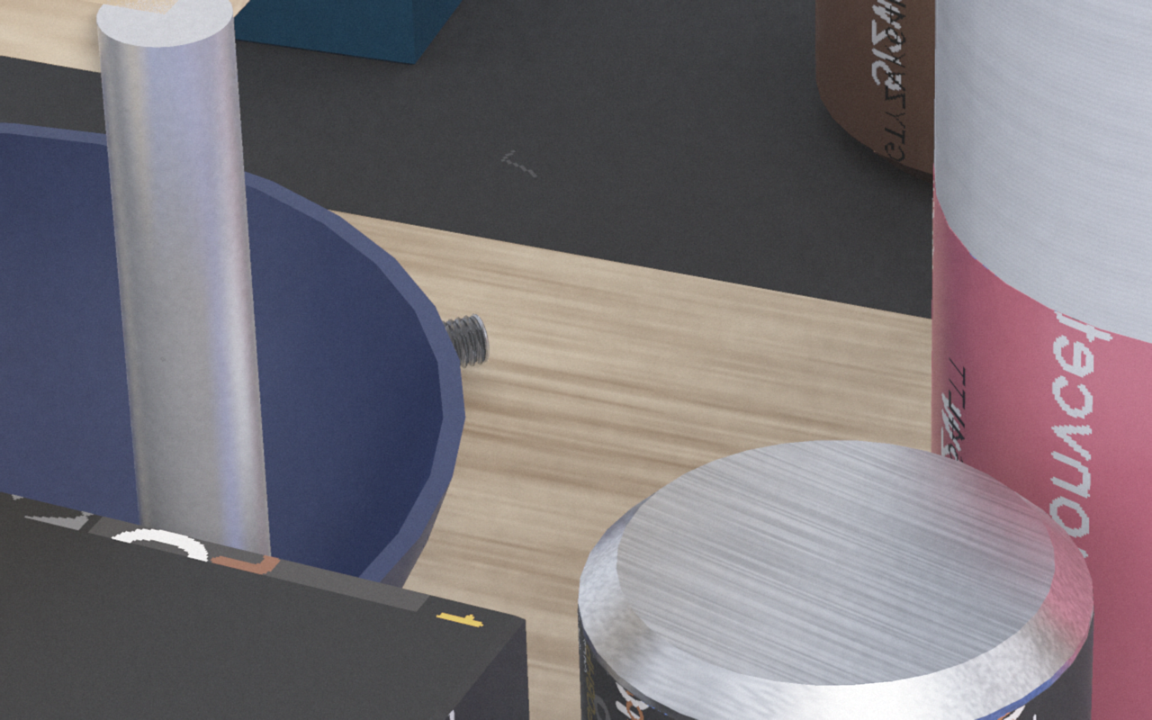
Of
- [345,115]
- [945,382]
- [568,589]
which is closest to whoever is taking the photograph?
[945,382]

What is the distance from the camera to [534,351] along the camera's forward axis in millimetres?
823

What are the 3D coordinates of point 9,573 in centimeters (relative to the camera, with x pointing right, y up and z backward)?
(-5.4, -2.0, -51.1)

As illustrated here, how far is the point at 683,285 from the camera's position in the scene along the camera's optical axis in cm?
83.8

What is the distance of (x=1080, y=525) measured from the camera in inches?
22.37

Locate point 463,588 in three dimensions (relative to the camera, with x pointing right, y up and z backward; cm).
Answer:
(-1.6, -3.3, -76.8)

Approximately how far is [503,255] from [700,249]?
0.114 ft

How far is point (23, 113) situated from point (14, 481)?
142mm

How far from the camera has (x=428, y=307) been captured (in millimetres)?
738

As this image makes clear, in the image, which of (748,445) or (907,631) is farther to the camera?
(748,445)

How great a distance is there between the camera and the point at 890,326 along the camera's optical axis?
826mm

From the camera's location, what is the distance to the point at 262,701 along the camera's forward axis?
49.2 centimetres

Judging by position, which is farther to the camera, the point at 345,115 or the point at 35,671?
the point at 345,115

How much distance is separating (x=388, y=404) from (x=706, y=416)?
3.12 inches

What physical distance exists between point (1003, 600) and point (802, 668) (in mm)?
24

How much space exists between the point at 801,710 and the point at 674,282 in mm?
314

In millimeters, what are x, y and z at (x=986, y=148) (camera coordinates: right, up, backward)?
(43, 22, -558)

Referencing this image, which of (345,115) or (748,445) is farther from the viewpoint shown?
(345,115)

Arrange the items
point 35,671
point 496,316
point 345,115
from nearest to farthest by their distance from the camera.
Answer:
point 35,671 → point 496,316 → point 345,115

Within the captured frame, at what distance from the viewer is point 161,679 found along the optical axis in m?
0.50

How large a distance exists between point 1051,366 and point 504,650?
0.286ft

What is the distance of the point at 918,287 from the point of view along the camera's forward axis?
33.48 inches

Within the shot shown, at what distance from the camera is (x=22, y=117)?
90.6 cm
